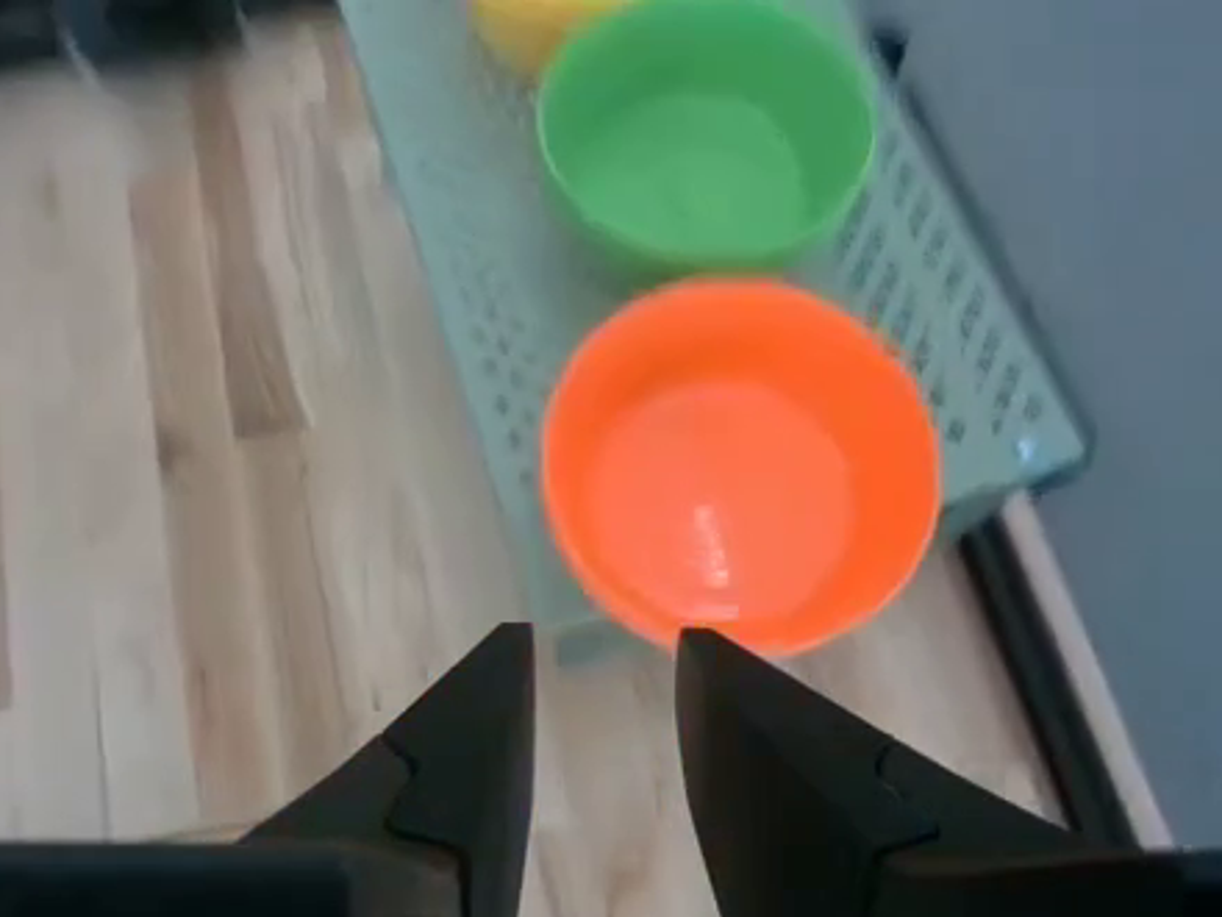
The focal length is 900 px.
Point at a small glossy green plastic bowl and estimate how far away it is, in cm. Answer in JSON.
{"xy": [704, 109], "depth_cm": 36.3}
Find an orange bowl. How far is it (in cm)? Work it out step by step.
Position in the image: (742, 484)
Opposite edges: (542, 465), (937, 465)
Apparent size = 937 − 542 = 395 px
Physical size ≈ 11.7 cm
Distance = focal length × physical size ÷ apparent size = 900 × 11.7 ÷ 395 = 26.7 cm
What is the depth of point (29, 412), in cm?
50.2
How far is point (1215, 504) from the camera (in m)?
0.393
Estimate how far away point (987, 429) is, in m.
0.338
